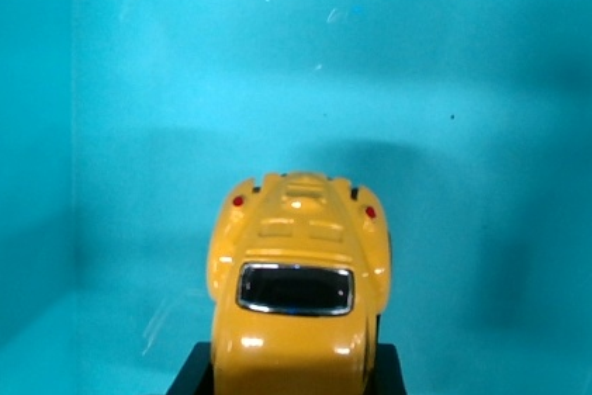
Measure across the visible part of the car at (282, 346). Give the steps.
True size ≈ 3.9 cm
Opposite edges: (211, 341), (375, 354)
Apparent size = sqrt((375 - 211)^2 + (354 - 341)^2) = 165 px
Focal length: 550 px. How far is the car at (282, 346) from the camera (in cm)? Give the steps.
Distance from the camera = focal length * true size / apparent size = 550 * 3.9 / 165 = 13.0 cm
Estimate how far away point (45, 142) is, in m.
0.186
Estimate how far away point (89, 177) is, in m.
0.209
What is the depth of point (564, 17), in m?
0.180
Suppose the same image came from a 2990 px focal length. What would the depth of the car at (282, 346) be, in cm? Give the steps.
Distance from the camera = focal length * true size / apparent size = 2990 * 3.9 / 165 = 70.7 cm
